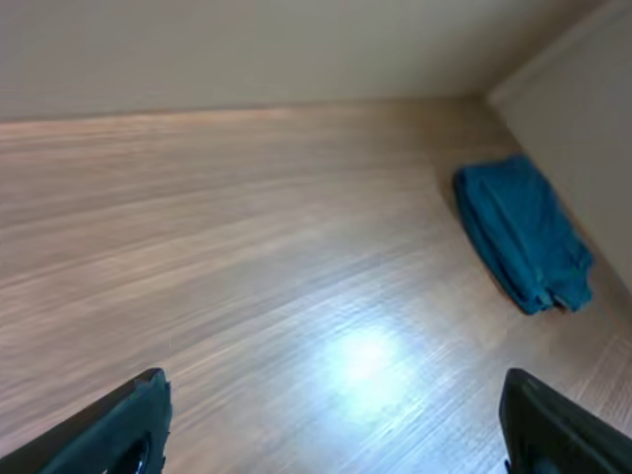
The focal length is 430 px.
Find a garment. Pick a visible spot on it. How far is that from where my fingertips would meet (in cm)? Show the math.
Where the fingertips would meet: at (334, 388), depth ~ 9.5 cm
Garment: at (536, 256), depth ~ 61.9 cm
Ahead = object depth - fingertip depth = 61.9 - 9.5 = 52.4 cm
Right of the fingertips ~ 28.8 cm
Down from the fingertips ~ -0.7 cm
Total distance = sqrt(ahead**2 + right**2 + down**2) = sqrt(52.4**2 + 28.8**2 + (-0.7)**2) = 59.8 cm
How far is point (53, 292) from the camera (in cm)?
30.2
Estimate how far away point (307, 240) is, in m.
0.451
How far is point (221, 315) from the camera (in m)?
0.361
